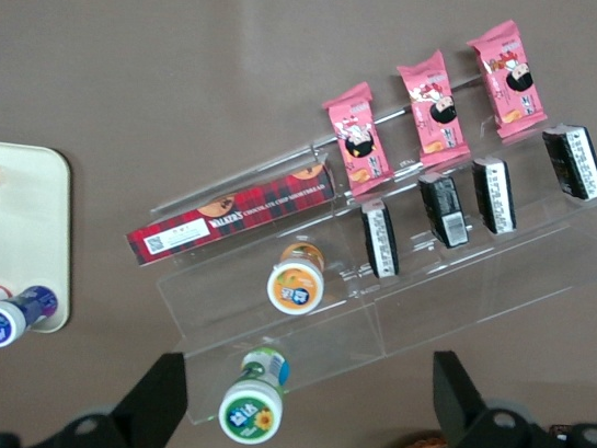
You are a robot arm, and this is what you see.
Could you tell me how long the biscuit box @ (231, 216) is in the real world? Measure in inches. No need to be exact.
I'd guess 9 in.

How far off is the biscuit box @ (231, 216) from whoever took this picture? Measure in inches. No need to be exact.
Its depth is about 18 in.

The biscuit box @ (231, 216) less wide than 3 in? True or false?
true

